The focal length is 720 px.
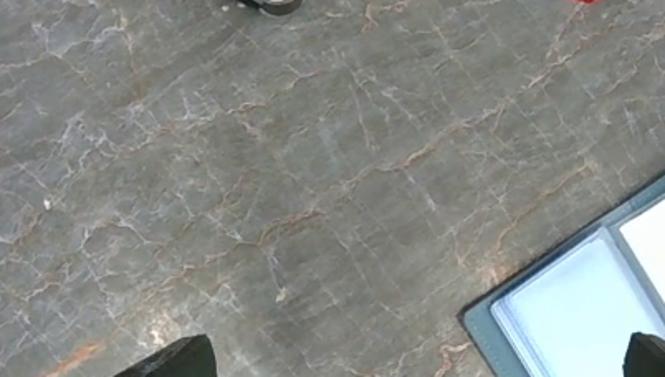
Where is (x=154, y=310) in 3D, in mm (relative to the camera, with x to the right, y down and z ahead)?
(-77, 54, 323)

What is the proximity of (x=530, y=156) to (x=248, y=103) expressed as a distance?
0.436 ft

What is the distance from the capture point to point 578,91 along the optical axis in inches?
13.52

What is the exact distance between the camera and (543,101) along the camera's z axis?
1.122 ft

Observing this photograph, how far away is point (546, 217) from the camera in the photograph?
33.6cm

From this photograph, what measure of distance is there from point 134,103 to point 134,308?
0.090 m

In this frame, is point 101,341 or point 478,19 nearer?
point 101,341

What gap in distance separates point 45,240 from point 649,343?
26.7 cm

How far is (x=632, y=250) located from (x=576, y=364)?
6.1cm

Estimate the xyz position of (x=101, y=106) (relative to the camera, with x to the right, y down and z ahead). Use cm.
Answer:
(-9.8, -3.4, 33.2)

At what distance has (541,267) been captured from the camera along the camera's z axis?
32.5 cm

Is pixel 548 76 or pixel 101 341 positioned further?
pixel 548 76

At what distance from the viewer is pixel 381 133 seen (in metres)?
0.336

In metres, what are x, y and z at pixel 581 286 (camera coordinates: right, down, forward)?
(0.116, 0.045, 0.319)

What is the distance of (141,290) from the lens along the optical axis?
32.4 centimetres

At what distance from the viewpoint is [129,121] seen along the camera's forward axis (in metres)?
0.332

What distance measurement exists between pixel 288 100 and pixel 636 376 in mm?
230

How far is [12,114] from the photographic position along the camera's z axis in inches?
12.98

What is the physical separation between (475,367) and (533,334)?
1.25 inches

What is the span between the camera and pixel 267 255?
1.076 ft
